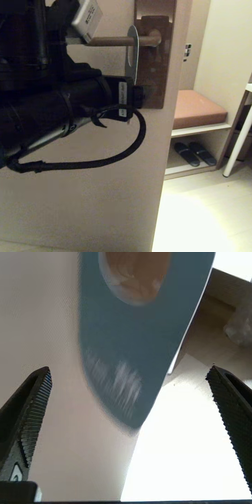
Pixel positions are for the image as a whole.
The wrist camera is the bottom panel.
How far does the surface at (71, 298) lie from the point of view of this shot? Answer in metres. It's 0.191 m away.
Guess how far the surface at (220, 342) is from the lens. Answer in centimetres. Looks like 176.8 cm.
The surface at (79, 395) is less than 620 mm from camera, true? yep
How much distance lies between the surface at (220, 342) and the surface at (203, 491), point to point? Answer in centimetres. Roughly 112.4 cm in a straight line.
